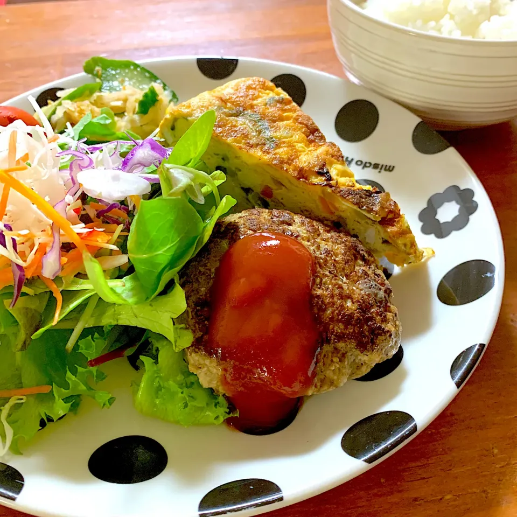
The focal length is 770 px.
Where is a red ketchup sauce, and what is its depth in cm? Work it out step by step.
Pixel: (265, 328)
Endpoints: (265, 233), (265, 433)
Apparent size = 433 − 233 = 200 px
Real size ≈ 7.4 cm
Depth = focal length × real size / apparent size = 770 × 7.4 / 200 = 28.5 cm
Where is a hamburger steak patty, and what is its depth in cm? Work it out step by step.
Pixel: (332, 297)
Endpoints: (182, 270), (398, 320)
Apparent size = √((398 − 182)² + (320 − 270)²) = 222 px
Real size ≈ 8.5 cm
Depth = focal length × real size / apparent size = 770 × 8.5 / 222 = 29.5 cm
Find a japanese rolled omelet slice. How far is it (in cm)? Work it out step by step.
Pixel: (291, 165)
Endpoints: (191, 98), (422, 256)
Apparent size = √((422 − 191)² + (256 − 98)²) = 280 px
Real size ≈ 12.3 cm
Depth = focal length × real size / apparent size = 770 × 12.3 / 280 = 33.8 cm
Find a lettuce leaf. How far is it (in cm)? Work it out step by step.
Pixel: (131, 314)
Endpoints: (34, 334), (186, 307)
Apparent size = √((186 − 34)² + (334 − 307)²) = 154 px
Real size ≈ 5.8 cm
Depth = focal length × real size / apparent size = 770 × 5.8 / 154 = 29.0 cm
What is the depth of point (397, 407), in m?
0.284
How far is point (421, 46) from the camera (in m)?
0.358
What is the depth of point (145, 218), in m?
0.287
